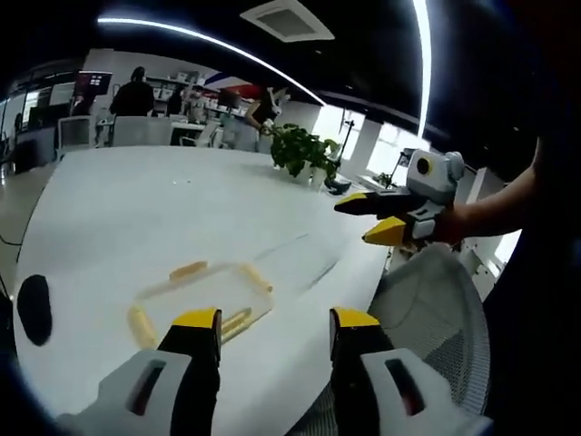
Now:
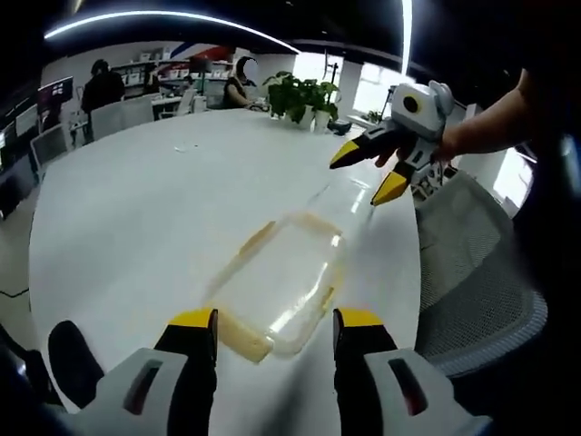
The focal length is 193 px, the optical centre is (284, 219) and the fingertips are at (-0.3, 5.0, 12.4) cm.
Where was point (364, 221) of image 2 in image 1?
[306, 283]
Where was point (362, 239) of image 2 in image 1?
[295, 298]
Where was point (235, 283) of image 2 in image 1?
[161, 299]
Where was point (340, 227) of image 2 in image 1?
[274, 285]
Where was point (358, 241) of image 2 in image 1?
[287, 299]
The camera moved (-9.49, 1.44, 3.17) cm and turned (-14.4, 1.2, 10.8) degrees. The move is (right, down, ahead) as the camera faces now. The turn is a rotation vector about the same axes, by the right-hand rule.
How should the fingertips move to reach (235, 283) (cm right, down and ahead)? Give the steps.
In image 1: (161, 299)
Lens distortion: too large to triangulate
Depth ≈ 18.8 cm
Right of the camera ≈ -5.1 cm
Down from the camera ≈ 6.7 cm
From the fingertips = (right, down, depth) - fingertips = (-5.1, 6.7, 18.8) - (-0.3, 5.0, 12.4) = (-4.8, 1.7, 6.4) cm
Would closing now pinch that exact spot? no
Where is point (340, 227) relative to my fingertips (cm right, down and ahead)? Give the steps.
In image 1: (274, 285)
Lens distortion: small
Corrected for the turn = (274, 285) rotated by (14.4, -1.2, -10.8) degrees = (278, 235)
Disparity in x = 278 - 340 = -62 px
Pixels from centre = 278 - 284 = -6 px
Depth = (focal length * move right - pixels from centre * move ahead) / disparity = (193 * (-9.49) - (-6) * 3.17) / (-62) = (-1831.57 - (-19.02)) / (-62) = -1812.55 / (-62) = 29.2 cm
Right of the camera ≈ 8.8 cm
Down from the camera ≈ 1.3 cm
From the fingertips = (right, down, depth) - fingertips = (8.8, 1.3, 29.2) - (-0.3, 5.0, 12.4) = (9.1, -3.7, 16.8) cm
Would closing now pinch that exact spot? no
